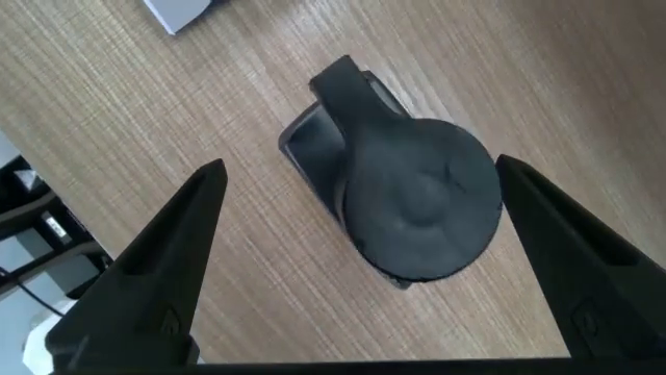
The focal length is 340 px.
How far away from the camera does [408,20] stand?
7.47 inches

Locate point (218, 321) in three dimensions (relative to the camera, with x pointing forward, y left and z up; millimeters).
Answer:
(194, 66, -77)

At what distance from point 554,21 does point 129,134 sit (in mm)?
246

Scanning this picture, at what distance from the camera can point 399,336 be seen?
0.204 meters

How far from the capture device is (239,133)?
0.187 meters

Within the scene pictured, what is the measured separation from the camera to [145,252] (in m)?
0.080

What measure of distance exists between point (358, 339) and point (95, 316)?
0.164 meters

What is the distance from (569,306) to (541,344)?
0.161 metres

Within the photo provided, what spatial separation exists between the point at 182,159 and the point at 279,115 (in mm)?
58

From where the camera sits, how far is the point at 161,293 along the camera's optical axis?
7.3 cm

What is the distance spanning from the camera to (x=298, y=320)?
0.198 meters

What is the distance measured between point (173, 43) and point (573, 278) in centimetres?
19.9

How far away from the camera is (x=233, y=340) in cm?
19.6

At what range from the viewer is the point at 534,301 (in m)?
0.208

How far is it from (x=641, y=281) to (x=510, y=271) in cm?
14.7

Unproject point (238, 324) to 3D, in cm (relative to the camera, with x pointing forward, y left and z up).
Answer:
(19.6, 5.4, -7.9)

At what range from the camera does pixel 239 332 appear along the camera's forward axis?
19.6 cm

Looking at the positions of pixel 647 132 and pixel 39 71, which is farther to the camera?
pixel 647 132

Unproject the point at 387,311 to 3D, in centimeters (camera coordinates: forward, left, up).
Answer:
(20.2, -3.2, -7.4)
